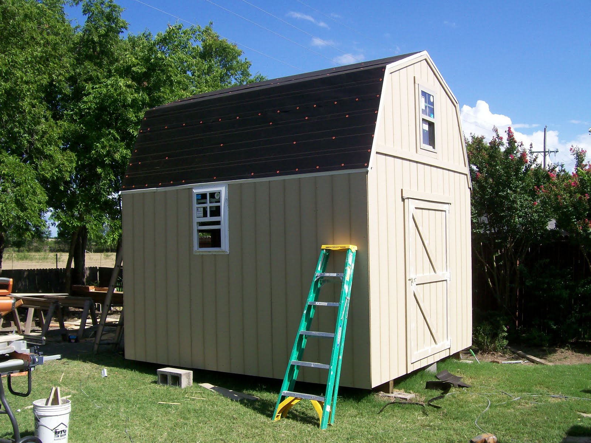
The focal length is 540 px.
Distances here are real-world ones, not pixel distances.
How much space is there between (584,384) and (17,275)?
746 inches

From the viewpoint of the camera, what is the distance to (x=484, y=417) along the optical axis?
5672mm

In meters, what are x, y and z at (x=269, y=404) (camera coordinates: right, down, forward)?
(-0.30, 2.13, 6.22)

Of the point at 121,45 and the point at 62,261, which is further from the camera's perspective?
the point at 62,261

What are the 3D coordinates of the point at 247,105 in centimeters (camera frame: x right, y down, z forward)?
(-68, -166, 763)

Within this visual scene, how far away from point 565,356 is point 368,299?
4951 millimetres

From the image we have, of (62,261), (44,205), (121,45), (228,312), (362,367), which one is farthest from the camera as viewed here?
(62,261)

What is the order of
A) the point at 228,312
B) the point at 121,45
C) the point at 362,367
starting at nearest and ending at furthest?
1. the point at 362,367
2. the point at 228,312
3. the point at 121,45

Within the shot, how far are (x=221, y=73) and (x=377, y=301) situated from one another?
17.9 meters

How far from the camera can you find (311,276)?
6.63m

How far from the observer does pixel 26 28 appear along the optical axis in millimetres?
12836

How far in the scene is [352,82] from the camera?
6.84m

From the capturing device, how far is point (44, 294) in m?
14.5

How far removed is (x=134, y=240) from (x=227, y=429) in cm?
400

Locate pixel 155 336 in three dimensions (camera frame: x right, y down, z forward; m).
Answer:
(-2.13, 1.74, 8.13)

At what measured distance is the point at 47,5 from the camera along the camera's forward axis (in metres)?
16.6

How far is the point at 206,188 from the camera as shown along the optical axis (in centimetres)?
755

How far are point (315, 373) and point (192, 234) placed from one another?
2.67 m

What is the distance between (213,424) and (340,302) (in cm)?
185

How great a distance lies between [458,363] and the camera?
832 cm

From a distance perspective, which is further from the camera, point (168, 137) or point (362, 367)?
point (168, 137)

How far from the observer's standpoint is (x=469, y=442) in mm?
4910

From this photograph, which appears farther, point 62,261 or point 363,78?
point 62,261
